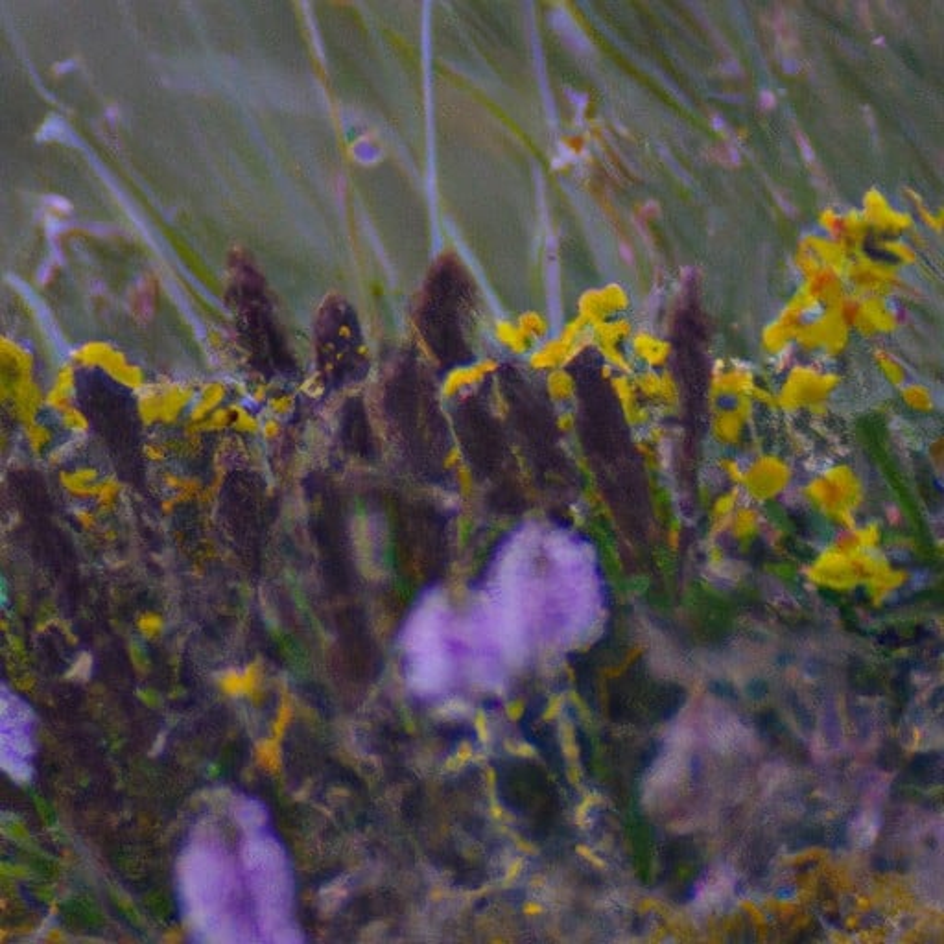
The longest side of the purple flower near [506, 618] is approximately 4.3 cm.
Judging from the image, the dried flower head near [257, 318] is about 2.7 cm long.
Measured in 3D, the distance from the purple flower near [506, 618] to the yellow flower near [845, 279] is 10.1 cm.
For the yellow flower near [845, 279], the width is 2.4 cm.
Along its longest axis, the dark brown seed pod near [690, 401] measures 6.0 cm.
